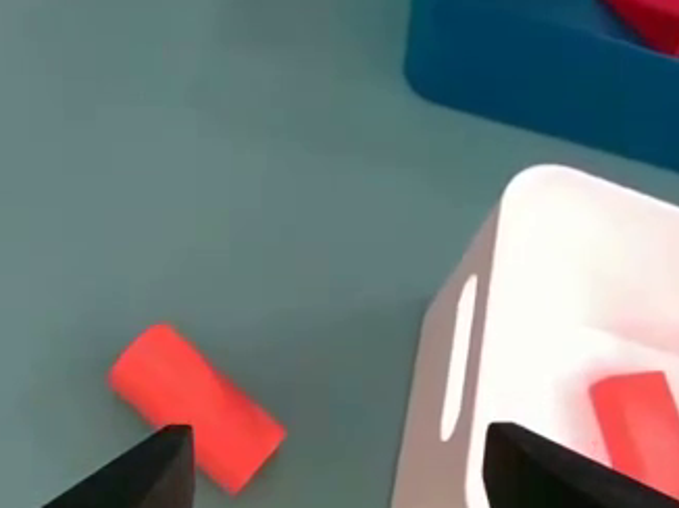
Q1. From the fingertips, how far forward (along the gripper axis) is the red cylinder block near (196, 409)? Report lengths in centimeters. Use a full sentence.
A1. The remaining forward travel before the fingers are even with the red cylinder block near (196, 409) is 10.9 centimeters.

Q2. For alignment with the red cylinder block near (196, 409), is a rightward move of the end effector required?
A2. no

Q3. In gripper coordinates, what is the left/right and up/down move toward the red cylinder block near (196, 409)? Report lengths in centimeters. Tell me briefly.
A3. You'd move 4.2 centimeters to the left and 4.4 centimeters down.

